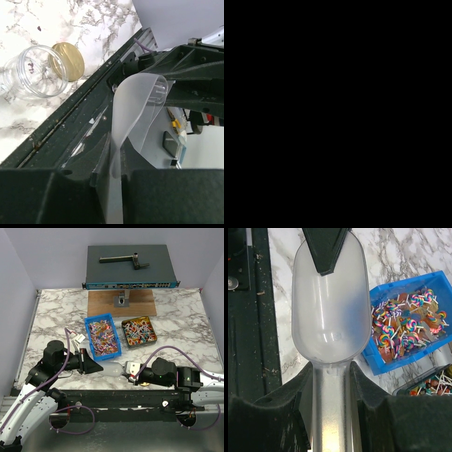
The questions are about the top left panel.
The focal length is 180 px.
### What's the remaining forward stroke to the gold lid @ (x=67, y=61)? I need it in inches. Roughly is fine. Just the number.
10

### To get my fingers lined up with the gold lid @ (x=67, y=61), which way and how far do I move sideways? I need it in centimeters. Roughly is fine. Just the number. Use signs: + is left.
+11

